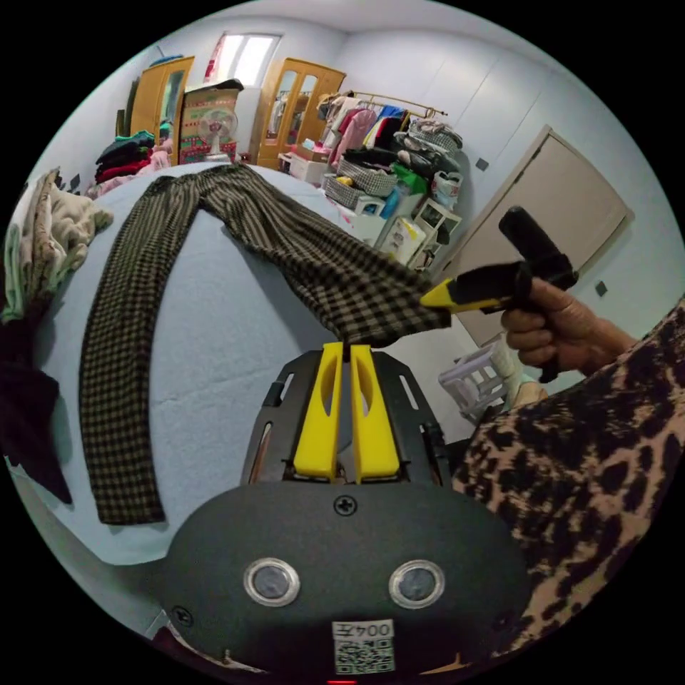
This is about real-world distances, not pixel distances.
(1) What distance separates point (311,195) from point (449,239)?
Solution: Straight line: 158.5 centimetres.
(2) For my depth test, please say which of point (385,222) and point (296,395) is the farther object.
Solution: Point (385,222) sits farther back.
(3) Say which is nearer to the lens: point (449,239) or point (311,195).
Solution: Should be point (311,195).
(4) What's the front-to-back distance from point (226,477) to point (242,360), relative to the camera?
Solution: My estimate is 7.7 centimetres.
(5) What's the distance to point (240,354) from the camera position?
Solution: That's 27.0 centimetres.
